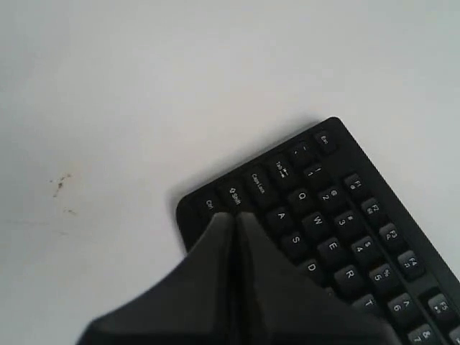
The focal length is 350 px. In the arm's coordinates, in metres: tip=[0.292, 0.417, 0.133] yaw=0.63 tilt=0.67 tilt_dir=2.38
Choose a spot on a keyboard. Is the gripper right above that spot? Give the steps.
Keyboard: pixel (320, 199)
Spot straight below the gripper: (253, 262)
Gap right in the image ≈ 0.047 m
Gap up in the image ≈ 0.041 m
Image right, in the arm's axes = (cos(yaw), sin(yaw)) = (cos(0.63), sin(0.63)) = (0.808, 0.589)
Image up, in the arm's axes = (-sin(yaw), cos(yaw)) = (-0.589, 0.808)
Move = gap right × image right + gap up × image up = 0.047 × (0.808, 0.589) + 0.041 × (-0.589, 0.808) = (0.014, 0.061) m
Target = tip + move = (0.292, 0.417) + (0.014, 0.061) = (0.306, 0.478) m
Distance to move = √(0.014² + 0.061²) = 0.063 m
Lined up (within 0.02 m)? 0.063 ≥ 0.02, so no
